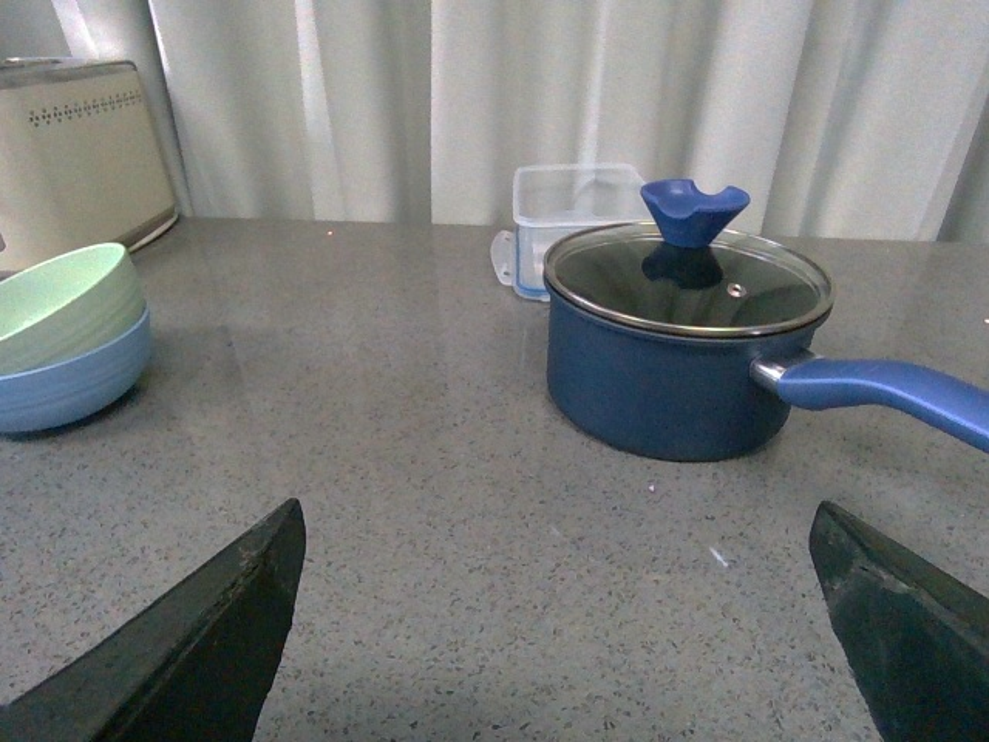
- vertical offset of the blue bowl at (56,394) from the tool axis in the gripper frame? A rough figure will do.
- 116 mm down
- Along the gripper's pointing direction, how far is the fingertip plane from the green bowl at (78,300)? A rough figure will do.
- 245 mm
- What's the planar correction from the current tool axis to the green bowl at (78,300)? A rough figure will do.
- 245 mm left; 65 mm down
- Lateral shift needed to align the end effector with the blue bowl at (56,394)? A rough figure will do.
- 264 mm left
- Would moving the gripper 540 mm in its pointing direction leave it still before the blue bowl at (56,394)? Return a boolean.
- false
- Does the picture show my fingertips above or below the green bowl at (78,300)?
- below
